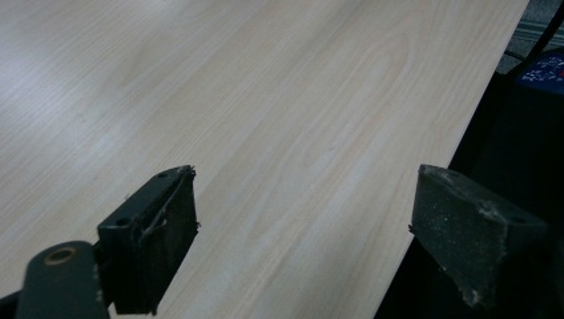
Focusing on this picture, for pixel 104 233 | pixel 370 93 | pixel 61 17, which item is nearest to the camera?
pixel 104 233

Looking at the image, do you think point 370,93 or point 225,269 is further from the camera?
point 370,93

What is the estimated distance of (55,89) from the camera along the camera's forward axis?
0.829 feet

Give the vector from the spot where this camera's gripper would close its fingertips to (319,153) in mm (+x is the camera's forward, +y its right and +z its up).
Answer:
(57, 13, 11)

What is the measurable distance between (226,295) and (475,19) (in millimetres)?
242

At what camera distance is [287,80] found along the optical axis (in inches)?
8.10

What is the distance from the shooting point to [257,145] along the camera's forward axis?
0.596ft

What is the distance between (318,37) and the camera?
0.731 ft

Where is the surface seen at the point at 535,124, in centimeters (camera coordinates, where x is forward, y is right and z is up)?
(15.7, 13.9, 2.0)

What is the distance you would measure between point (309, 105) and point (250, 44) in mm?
85

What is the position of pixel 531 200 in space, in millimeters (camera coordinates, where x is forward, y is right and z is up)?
(138, 120, -19)

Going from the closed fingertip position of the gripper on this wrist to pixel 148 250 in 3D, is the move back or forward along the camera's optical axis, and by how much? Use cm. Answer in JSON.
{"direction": "back", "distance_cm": 4.5}

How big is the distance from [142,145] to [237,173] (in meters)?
0.08

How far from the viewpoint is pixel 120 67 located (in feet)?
0.83

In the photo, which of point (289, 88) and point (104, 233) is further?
point (289, 88)

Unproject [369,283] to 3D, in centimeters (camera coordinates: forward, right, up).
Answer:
(13.1, 4.0, -5.7)

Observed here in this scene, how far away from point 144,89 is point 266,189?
0.14 metres

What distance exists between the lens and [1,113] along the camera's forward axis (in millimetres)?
249

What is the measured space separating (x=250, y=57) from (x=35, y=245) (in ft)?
0.62

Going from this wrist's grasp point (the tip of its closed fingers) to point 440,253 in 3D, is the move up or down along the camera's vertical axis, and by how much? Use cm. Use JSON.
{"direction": "down", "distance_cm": 1.9}

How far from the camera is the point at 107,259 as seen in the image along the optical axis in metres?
0.07

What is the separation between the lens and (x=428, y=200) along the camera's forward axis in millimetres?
86

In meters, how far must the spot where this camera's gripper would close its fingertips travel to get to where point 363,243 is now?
0.05

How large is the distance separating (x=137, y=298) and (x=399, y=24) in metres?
0.23

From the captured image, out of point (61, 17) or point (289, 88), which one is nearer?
point (289, 88)

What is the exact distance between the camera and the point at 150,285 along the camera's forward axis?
0.229 feet

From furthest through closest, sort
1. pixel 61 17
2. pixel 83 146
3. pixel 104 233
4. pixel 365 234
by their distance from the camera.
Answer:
pixel 61 17, pixel 83 146, pixel 365 234, pixel 104 233
